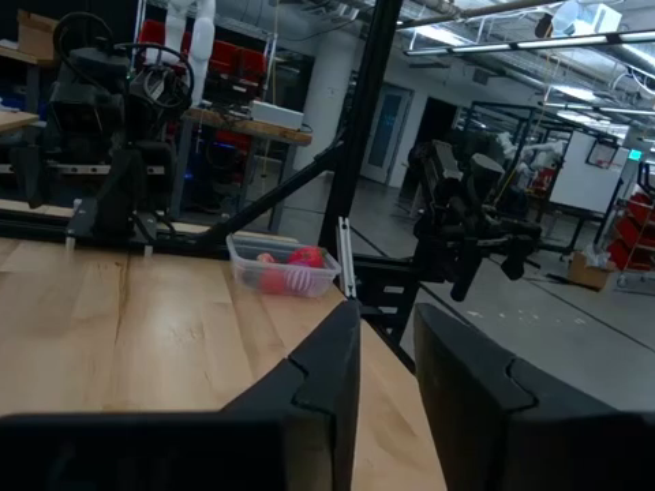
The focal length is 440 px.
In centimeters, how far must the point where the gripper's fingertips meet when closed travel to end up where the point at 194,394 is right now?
36.5

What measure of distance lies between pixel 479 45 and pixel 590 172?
1.940m

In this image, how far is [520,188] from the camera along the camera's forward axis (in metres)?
4.850

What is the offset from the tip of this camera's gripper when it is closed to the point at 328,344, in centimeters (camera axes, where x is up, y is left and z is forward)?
(0.2, 1.5, -2.9)

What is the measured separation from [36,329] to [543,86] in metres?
5.880

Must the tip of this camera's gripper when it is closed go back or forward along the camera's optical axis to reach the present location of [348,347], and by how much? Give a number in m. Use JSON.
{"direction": "back", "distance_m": 0.029}

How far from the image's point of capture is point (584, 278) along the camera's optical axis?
4740 mm

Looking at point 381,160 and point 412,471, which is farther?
point 381,160

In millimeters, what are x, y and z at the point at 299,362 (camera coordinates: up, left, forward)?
(-19, 5, 73)

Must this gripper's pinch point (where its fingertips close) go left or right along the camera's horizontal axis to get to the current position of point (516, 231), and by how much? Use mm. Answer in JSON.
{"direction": "right", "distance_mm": 326}

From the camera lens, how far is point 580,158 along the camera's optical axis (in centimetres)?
489.7

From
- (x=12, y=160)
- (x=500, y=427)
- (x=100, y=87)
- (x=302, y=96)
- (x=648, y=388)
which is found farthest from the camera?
(x=302, y=96)

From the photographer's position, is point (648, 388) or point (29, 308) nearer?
point (29, 308)

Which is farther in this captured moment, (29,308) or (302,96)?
(302,96)

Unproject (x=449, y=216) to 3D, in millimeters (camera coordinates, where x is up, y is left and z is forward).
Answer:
(56, -235, 837)

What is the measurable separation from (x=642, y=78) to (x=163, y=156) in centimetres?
612.3

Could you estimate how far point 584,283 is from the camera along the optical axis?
4767mm

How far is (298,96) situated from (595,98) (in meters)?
3.539

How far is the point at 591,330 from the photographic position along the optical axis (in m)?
3.525

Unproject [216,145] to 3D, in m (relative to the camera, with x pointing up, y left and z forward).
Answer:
(0.779, 0.858, 3.472)

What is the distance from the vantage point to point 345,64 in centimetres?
474.9

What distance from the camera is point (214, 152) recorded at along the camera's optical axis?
3.483 metres

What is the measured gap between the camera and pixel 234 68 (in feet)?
10.693

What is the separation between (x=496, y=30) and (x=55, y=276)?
5.593 metres

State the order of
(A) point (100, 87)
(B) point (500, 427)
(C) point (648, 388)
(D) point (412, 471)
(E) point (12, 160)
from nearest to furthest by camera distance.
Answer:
(B) point (500, 427) → (D) point (412, 471) → (E) point (12, 160) → (A) point (100, 87) → (C) point (648, 388)

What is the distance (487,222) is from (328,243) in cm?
28.8

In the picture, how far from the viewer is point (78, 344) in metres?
0.455
